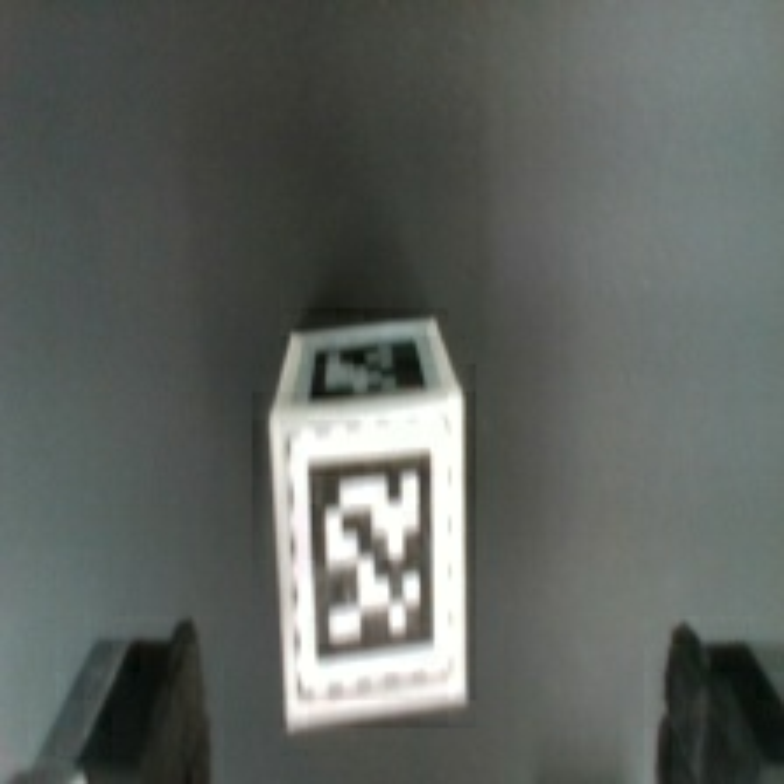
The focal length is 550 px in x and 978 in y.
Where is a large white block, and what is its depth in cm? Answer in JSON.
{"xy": [365, 421], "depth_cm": 8.7}
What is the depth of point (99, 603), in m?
0.121
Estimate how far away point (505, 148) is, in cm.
11.3
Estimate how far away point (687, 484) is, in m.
0.128
